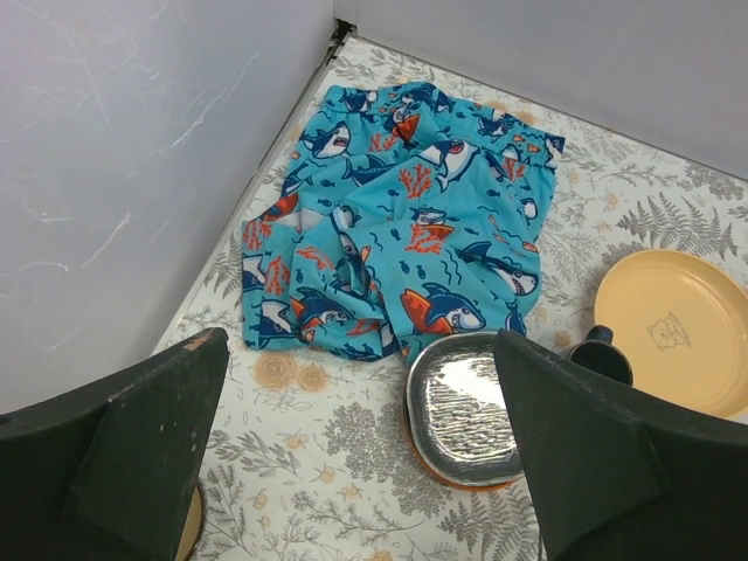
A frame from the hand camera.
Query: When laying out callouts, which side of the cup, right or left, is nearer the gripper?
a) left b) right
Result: a
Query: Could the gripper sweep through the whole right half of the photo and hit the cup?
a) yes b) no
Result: a
